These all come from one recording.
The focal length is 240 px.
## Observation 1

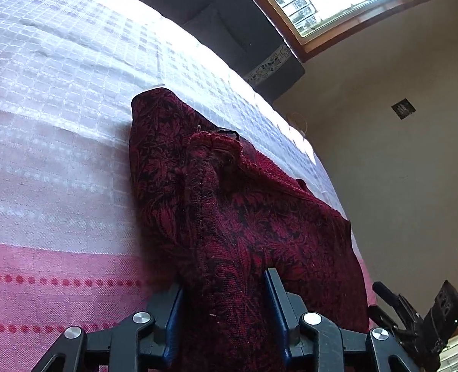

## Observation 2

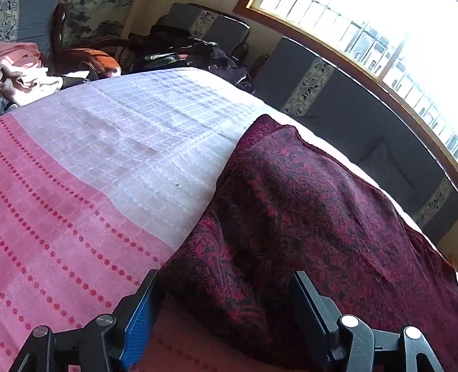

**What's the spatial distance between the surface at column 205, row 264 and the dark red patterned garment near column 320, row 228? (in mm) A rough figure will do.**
85

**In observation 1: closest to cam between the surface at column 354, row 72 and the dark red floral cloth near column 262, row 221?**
dark red floral cloth near column 262, row 221

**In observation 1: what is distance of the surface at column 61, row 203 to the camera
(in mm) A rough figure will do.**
100

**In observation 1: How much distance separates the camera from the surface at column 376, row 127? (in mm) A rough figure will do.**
1723

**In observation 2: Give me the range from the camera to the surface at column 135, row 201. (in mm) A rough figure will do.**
158

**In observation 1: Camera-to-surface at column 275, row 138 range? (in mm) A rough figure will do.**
506

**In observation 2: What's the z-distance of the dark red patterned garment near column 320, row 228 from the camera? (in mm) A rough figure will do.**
150

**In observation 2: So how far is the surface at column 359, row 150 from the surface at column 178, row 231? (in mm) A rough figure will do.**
1205

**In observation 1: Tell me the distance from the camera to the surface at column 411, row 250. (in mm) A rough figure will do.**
1343

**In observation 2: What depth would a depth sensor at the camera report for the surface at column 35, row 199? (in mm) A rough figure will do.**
117

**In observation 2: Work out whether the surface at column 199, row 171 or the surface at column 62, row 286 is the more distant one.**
surface at column 199, row 171

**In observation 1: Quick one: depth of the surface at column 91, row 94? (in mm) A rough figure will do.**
151

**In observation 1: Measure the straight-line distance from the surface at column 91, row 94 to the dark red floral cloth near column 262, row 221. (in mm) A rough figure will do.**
161

